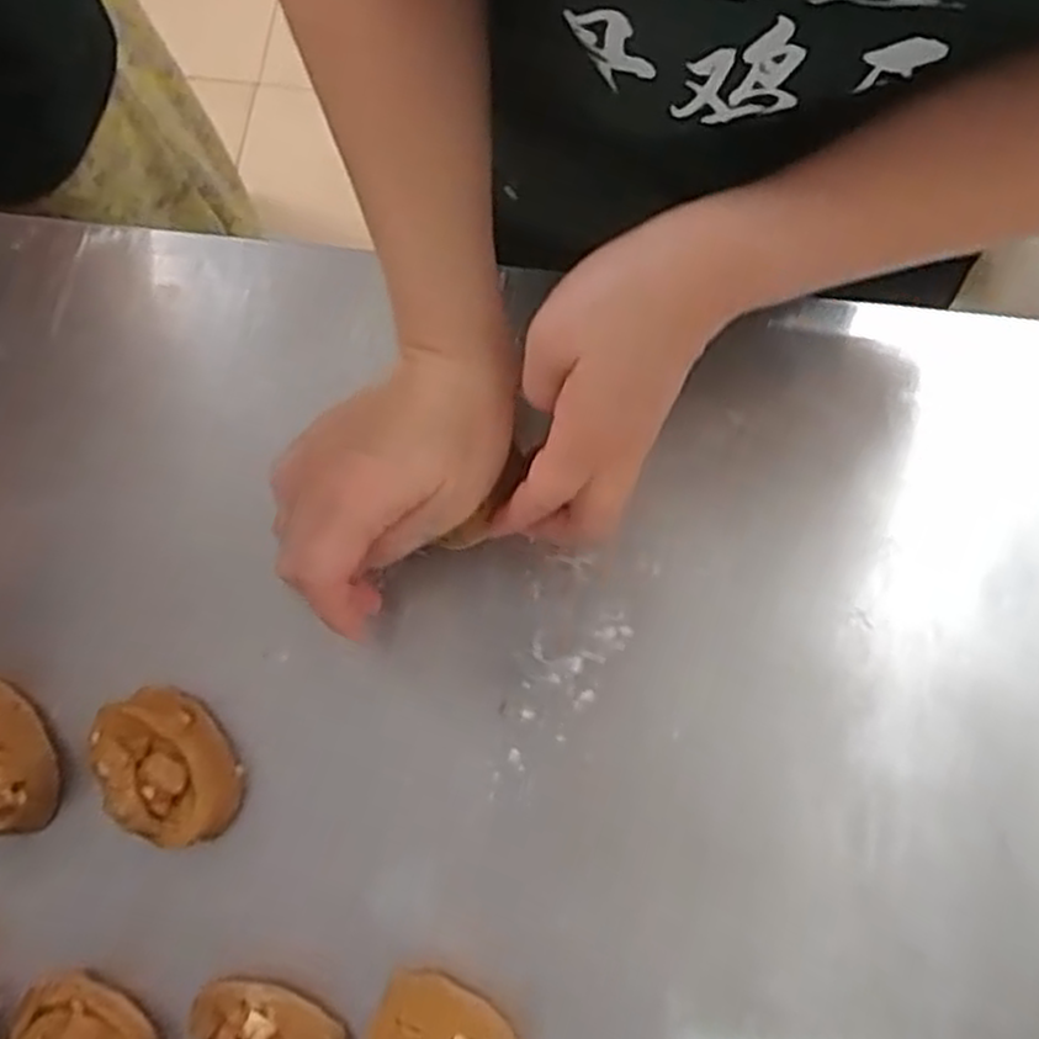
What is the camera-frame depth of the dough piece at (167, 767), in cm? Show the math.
Opposite edges: (167, 686), (167, 848)
Real size parallel to the image plane ≈ 6.9 cm
Apparent size = 848 - 686 = 162 px
Focal length ≈ 930 px
Distance from the camera = focal length × real size / apparent size = 930 × 6.9 / 162 = 39.6 cm
